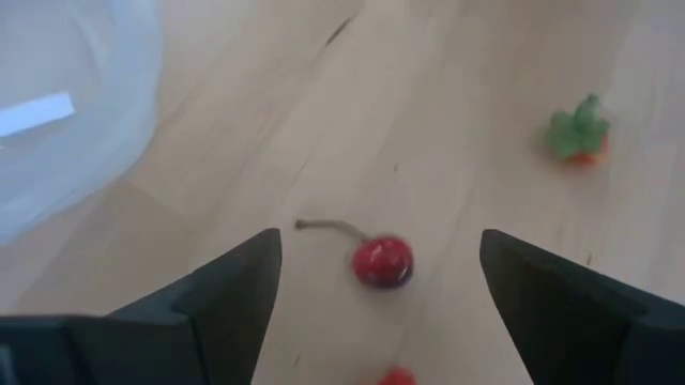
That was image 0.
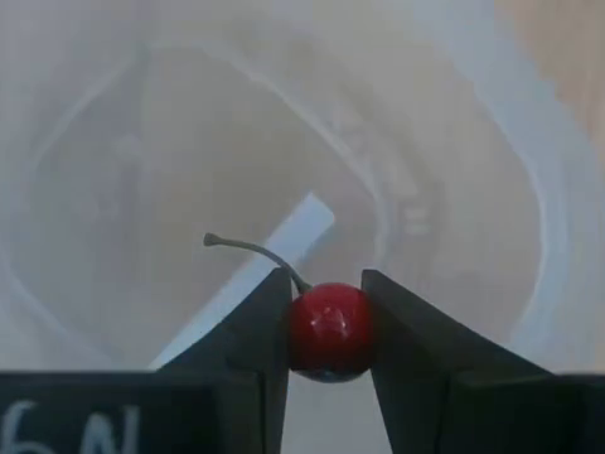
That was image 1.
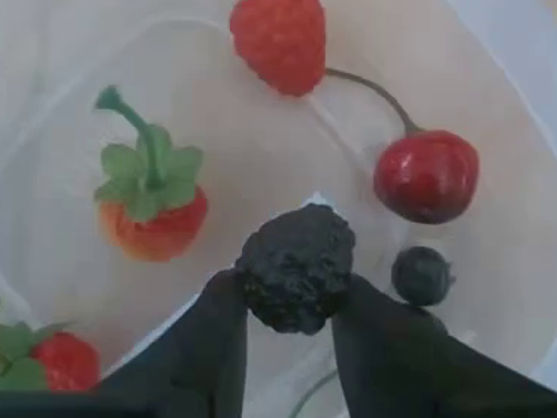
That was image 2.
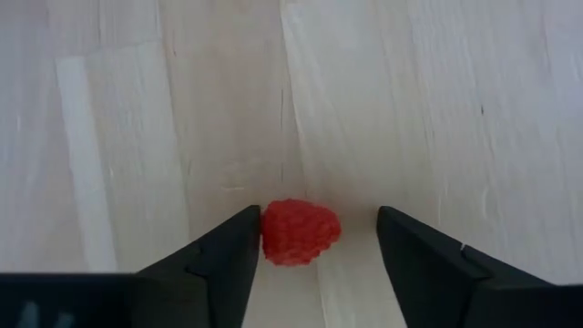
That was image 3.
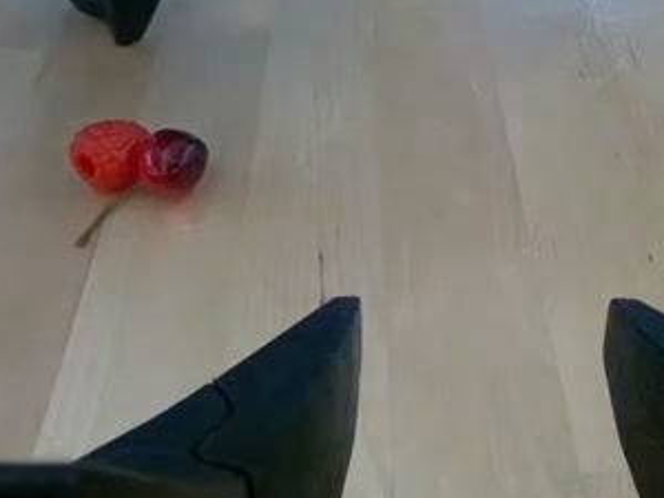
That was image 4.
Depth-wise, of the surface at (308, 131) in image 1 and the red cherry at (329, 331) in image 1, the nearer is the red cherry at (329, 331) in image 1.
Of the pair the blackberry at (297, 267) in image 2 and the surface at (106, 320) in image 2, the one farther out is the surface at (106, 320) in image 2.
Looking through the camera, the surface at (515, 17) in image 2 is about 14.2 centimetres away.
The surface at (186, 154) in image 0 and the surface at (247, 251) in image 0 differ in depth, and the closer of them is the surface at (247, 251) in image 0.
